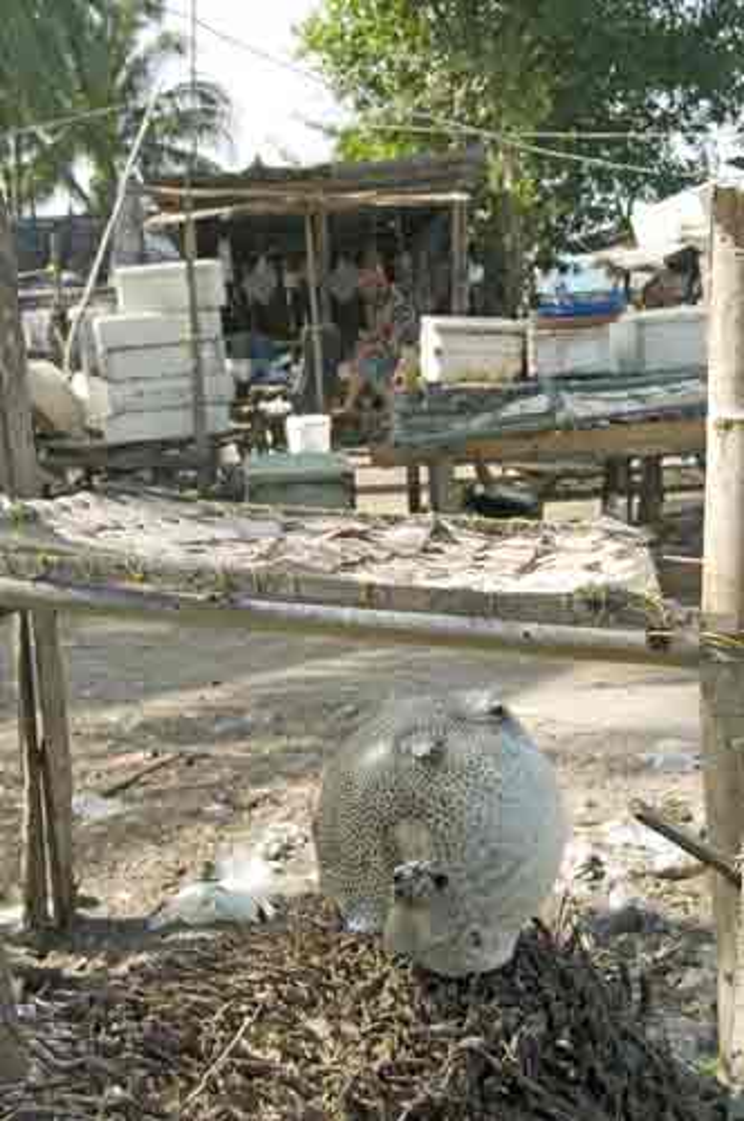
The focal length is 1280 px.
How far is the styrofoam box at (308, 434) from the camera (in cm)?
923.0
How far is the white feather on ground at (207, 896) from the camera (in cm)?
371.1
